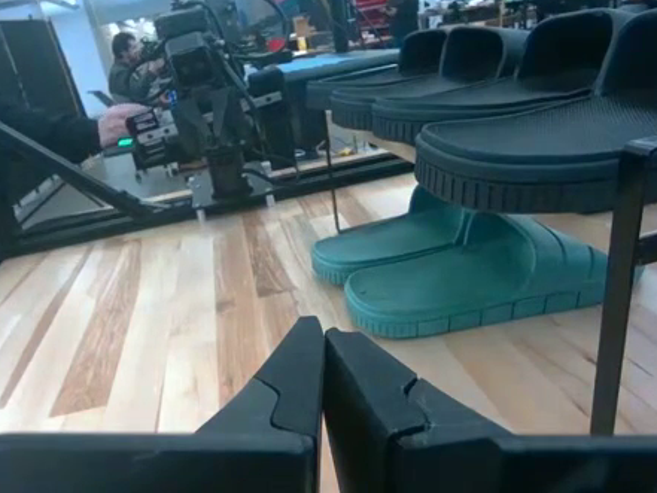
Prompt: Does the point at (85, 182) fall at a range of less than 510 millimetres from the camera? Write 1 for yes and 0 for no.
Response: 0

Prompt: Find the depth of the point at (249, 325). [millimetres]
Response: The depth is 436 millimetres.

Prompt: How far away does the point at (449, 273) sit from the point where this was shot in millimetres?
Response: Looks like 431 millimetres.

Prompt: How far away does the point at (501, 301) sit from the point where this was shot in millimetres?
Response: Around 386 millimetres.

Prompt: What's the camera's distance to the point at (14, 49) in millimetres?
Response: Its depth is about 3740 millimetres.

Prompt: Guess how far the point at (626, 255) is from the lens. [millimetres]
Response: Roughly 187 millimetres.

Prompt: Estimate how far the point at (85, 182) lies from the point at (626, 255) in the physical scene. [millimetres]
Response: About 684 millimetres, straight-line.

